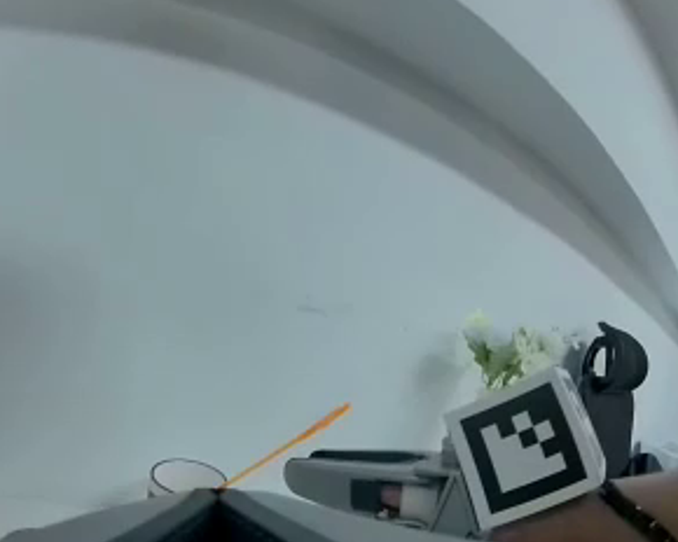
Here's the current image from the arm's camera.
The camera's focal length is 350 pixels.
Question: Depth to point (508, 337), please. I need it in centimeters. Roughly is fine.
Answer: Somewhere near 73 centimeters.

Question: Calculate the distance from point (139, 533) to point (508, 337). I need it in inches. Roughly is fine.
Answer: ~31 inches

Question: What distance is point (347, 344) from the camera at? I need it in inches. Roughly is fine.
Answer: Approximately 20 inches.

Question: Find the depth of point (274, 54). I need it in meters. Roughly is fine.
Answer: Maybe 0.46 meters.

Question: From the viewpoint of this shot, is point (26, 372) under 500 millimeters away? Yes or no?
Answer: Yes

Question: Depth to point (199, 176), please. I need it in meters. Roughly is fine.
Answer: Point (199, 176) sits about 0.39 meters away.

